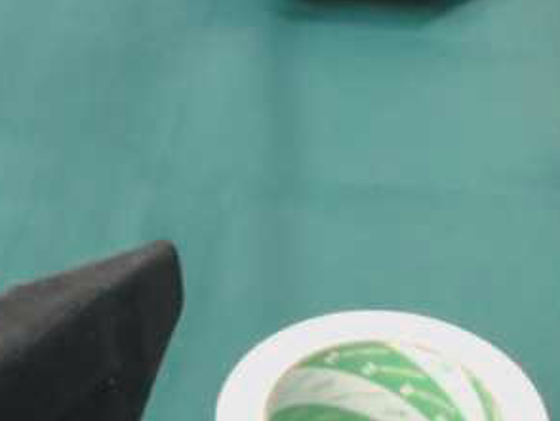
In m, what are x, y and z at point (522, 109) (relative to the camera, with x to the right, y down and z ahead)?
(0.137, -0.057, 0.694)

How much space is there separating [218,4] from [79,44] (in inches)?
3.86

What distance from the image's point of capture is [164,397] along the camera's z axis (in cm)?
49.8

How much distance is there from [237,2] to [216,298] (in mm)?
301

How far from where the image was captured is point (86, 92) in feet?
2.293

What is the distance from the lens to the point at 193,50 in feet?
2.435

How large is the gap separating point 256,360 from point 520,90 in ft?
1.102

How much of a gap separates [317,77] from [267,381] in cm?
32.4

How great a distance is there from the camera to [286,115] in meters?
0.682

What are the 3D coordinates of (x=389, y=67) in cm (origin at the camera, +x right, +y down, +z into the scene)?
(6.5, -8.5, 73.2)

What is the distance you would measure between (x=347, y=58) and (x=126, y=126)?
0.148 meters

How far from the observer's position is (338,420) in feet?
1.532

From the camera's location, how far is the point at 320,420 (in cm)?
46.4

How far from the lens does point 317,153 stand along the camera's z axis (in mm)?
650

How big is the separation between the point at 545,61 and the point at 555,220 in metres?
0.171

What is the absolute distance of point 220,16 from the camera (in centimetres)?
78.2

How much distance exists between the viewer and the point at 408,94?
2.316 feet

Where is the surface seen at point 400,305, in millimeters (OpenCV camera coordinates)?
(54, 42, 546)
